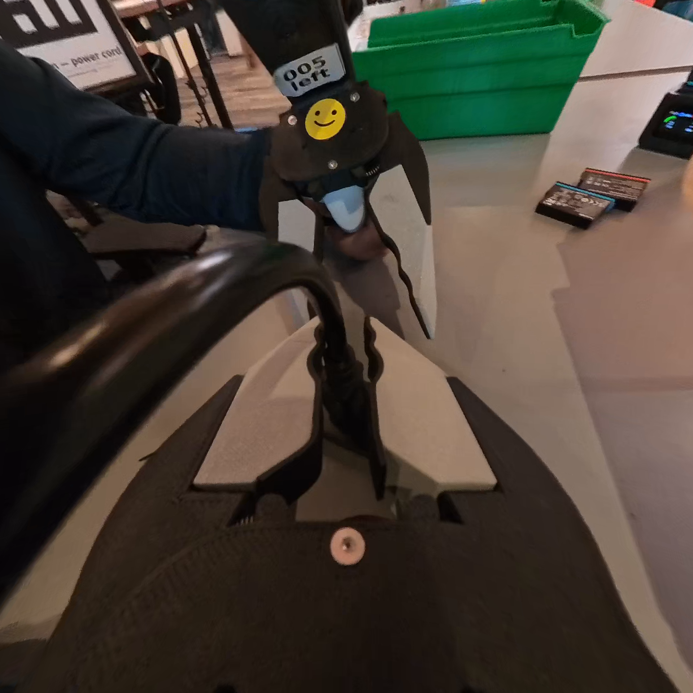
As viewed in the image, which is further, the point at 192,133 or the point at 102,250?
the point at 102,250

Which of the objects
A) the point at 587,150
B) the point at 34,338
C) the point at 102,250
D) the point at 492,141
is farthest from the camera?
the point at 102,250

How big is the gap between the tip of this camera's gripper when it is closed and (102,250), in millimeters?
534

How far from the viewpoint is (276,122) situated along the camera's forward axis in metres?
2.74

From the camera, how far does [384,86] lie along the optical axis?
0.38 metres

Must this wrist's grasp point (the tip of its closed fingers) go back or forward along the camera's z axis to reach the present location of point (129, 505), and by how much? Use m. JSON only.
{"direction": "back", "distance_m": 0.094}

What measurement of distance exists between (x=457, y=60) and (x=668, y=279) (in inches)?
13.03

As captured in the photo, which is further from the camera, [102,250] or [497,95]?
[102,250]

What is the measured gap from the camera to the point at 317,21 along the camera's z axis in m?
0.13

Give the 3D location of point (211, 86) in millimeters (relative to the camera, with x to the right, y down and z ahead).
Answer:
(-1080, -2077, 2322)

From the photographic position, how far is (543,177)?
13.00 inches

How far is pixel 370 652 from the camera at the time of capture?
0.129ft

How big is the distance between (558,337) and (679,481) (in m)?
0.10

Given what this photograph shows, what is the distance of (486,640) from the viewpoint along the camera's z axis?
4.0cm

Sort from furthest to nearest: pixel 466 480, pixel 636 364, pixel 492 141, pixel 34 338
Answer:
1. pixel 492 141
2. pixel 34 338
3. pixel 636 364
4. pixel 466 480

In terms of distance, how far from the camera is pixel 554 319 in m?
0.22

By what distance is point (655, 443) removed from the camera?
163mm

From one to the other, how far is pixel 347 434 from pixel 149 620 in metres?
0.15

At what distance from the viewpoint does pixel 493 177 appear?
1.125 feet

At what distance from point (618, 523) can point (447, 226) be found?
0.864ft

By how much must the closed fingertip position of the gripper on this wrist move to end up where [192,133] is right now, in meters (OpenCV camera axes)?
(-0.165, -0.215, 0.160)

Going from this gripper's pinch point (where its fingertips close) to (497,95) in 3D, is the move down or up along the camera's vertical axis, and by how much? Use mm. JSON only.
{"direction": "up", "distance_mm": 299}

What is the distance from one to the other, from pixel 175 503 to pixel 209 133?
378mm

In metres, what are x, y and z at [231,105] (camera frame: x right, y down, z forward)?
(-1.287, -2.688, 3.244)

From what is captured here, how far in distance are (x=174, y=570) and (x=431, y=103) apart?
51.0cm

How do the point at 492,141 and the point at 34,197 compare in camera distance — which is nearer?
the point at 34,197

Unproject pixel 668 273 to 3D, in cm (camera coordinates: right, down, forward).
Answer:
(25.5, -5.7, 23.0)
